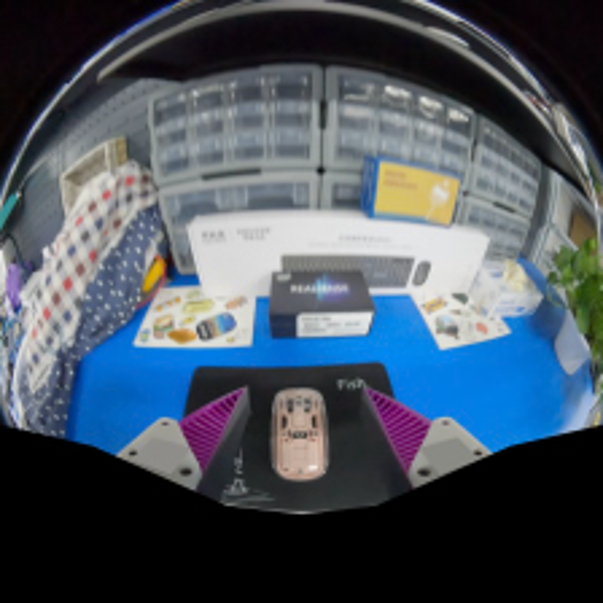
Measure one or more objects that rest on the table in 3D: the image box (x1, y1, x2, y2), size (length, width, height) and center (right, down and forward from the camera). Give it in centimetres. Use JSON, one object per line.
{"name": "black RealSense box", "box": [269, 272, 374, 339], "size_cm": [14.3, 8.8, 5.6], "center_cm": [2.7, 0.8, 35.2]}

